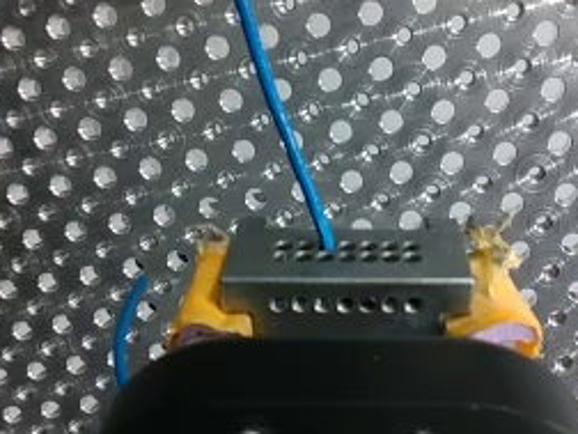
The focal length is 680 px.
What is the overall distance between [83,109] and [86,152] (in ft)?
0.059

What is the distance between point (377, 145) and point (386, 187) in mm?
17

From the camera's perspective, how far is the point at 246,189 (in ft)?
0.928

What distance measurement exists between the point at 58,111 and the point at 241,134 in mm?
77

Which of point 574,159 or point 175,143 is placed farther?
point 175,143

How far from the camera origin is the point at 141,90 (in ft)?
0.920

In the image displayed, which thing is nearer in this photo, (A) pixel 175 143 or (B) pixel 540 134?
(B) pixel 540 134

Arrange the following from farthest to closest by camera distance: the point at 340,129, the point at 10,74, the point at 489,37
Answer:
1. the point at 10,74
2. the point at 340,129
3. the point at 489,37

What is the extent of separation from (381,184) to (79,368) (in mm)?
164

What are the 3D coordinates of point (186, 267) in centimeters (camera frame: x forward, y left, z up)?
(29.8, 4.3, -2.2)

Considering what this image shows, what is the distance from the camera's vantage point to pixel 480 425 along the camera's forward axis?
7.8 centimetres

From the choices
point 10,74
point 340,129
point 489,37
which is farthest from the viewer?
point 10,74

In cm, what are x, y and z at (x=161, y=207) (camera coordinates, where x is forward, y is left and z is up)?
(29.2, 5.3, 0.4)

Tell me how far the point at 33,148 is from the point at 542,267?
0.214 m

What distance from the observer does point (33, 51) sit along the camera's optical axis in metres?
0.285

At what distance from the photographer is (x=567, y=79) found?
0.247 meters

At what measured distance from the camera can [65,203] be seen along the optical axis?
300 mm

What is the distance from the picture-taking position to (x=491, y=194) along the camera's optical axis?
264 millimetres

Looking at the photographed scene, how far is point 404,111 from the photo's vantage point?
26.2cm

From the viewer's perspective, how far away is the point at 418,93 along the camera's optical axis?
26.0cm

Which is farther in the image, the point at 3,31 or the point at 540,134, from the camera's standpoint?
the point at 3,31

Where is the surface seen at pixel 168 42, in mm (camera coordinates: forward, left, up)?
(273, 46, 68)

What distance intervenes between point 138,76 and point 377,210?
0.356ft
